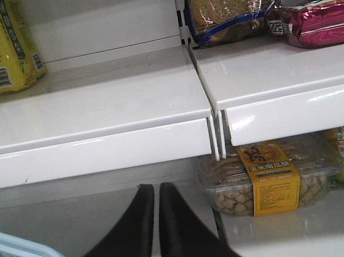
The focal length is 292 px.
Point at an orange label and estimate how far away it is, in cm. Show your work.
Pixel: (267, 176)
Edges: (251, 182), (297, 170)
Size in pixels = √((297 − 251)² + (182 − 170)²) = 48 px
Real size ≈ 7.4 cm
Depth = focal length × real size ÷ size in pixels = 292 × 7.4 ÷ 48 = 45.0 cm
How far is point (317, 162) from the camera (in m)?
0.482
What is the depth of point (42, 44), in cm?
54.8
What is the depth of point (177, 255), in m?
0.069
